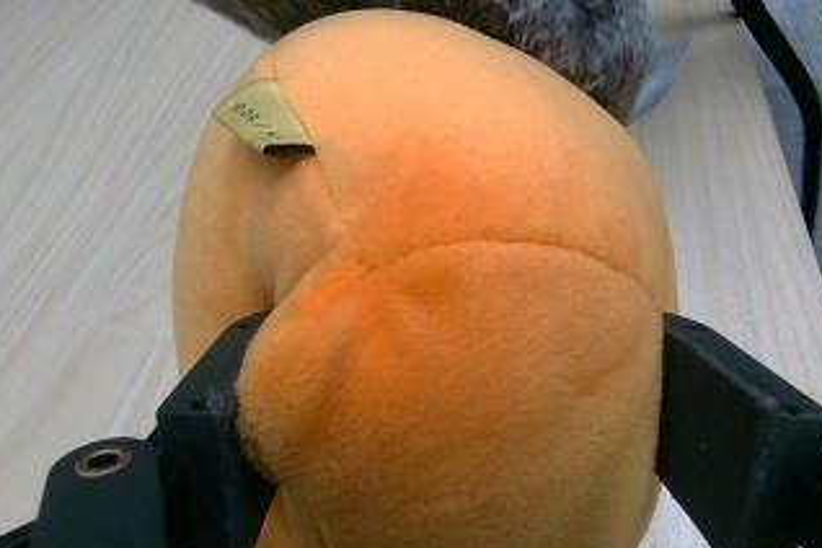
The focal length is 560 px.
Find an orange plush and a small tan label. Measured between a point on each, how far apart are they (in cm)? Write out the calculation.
Orange plush: at (448, 252), depth ≈ 7.1 cm
Small tan label: at (254, 112), depth ≈ 8.2 cm
Offset across the image ≈ 3.5 cm
Depth offset = 8.2 − 7.1 = 1.1 cm
Total distance = √(offset across the image² + depth offset²) = √(3.5² + 1.1²) = 3.7 cm
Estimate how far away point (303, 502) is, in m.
0.074
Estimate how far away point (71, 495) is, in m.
0.059
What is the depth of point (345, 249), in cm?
7.3
